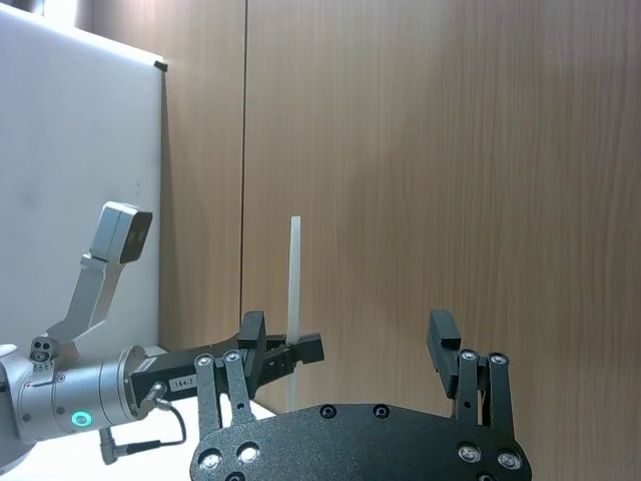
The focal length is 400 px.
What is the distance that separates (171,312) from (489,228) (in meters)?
0.777

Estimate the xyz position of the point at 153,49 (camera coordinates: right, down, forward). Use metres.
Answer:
(-0.431, -0.490, 1.010)

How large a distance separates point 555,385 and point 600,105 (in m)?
0.248

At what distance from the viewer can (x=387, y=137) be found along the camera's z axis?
49.7 centimetres

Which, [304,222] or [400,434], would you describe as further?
[304,222]

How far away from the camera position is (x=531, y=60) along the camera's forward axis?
378mm

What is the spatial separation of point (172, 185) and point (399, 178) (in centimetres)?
63.6

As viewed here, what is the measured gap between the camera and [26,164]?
0.782 metres

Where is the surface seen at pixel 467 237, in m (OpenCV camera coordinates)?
(0.156, -0.002, 0.421)

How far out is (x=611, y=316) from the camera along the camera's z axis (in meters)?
0.325

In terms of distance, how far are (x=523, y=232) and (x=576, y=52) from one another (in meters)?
0.168

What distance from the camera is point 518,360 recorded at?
377 mm

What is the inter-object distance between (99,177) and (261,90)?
45.9 cm

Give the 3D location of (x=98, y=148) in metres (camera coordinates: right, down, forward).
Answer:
(-0.498, -0.204, 0.880)

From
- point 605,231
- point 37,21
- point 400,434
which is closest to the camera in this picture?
point 400,434

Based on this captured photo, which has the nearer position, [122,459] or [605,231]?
[605,231]

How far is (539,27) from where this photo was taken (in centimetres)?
37.3

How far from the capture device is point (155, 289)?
3.299 feet

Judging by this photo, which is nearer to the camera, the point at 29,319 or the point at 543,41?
the point at 543,41

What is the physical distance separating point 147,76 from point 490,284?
91.5cm

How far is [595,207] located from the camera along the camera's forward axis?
1.110 ft

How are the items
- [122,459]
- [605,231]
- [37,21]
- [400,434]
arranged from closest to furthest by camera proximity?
[400,434]
[605,231]
[122,459]
[37,21]

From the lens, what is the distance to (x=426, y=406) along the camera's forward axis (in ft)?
1.451
